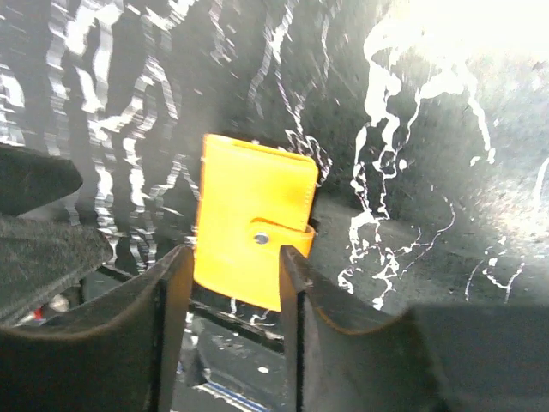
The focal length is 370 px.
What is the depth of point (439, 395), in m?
0.04
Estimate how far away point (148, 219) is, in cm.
29.8
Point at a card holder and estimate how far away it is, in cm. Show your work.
Position in the image: (258, 178)
Edge pixels: (249, 302), (263, 146)
Size in pixels = √((263 - 249)² + (302 - 146)²) = 157 px
Actual size ≈ 10.5 cm
Distance from the camera = focal length · actual size / size in pixels = 370 · 10.5 / 157 = 24.7 cm
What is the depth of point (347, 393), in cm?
6.3
